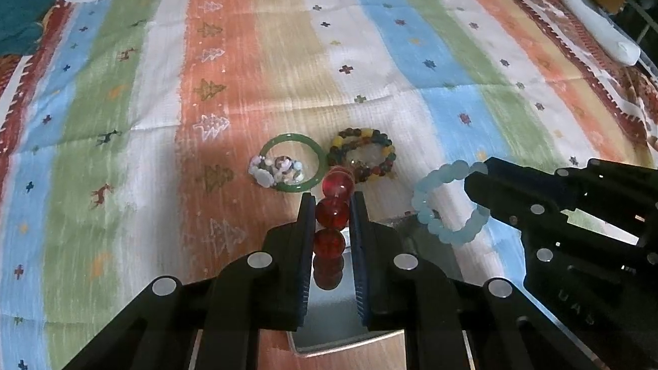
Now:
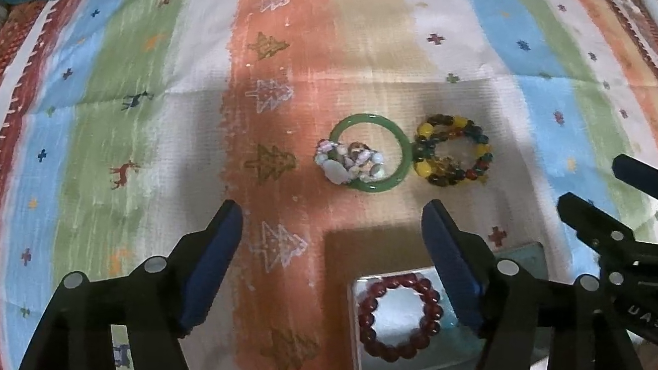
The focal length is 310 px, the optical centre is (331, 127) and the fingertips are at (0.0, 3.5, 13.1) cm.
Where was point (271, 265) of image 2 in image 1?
[219, 251]
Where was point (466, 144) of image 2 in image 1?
[373, 148]
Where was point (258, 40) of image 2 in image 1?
[201, 85]
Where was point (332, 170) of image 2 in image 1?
[262, 177]
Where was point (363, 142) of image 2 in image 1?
[286, 155]
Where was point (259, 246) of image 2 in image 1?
[209, 237]
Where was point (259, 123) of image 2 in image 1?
[204, 148]
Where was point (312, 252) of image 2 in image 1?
[250, 239]
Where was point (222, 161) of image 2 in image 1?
[178, 179]
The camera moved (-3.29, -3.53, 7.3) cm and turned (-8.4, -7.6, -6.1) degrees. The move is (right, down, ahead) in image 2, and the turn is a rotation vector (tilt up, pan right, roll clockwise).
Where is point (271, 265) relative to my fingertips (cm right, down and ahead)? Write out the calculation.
Same point in image 1: (219, 251)
Lens distortion: significant, but it mostly cancels in the depth
Corrected for the turn = (219, 251) rotated by (8.4, 7.6, 6.1) degrees = (258, 188)
Shift in y = 188 − 265 = -77 px
Pixels from centre = 188 − 127 = 61 px
Depth = (focal length × move down − pixels from centre × move ahead) / shift = (310 × (-3.53) − 61 × 7.3) / (-77) = (-1094.3 − 445.3) / (-77) = -1539.6 / (-77) = 20.0 cm
Right of the camera ≈ -4.2 cm
Down from the camera ≈ 9.7 cm
From the fingertips = (right, down, depth) − fingertips = (-4.2, 9.7, 20.0) − (0.0, 3.5, 13.1) = (-4.2, 6.2, 6.9) cm
Is that point where the fingertips would close? no
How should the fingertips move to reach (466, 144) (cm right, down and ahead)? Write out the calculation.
Same point in image 1: (373, 148)
Lens distortion: too large to triangulate
Depth by eye ≈ 27.9 cm
Right of the camera ≈ 13.0 cm
Down from the camera ≈ 1.6 cm
From the fingertips = (right, down, depth) − fingertips = (13.0, 1.6, 27.9) − (0.0, 3.5, 13.1) = (13.0, -1.9, 14.8) cm
Is that point where the fingertips would close? no
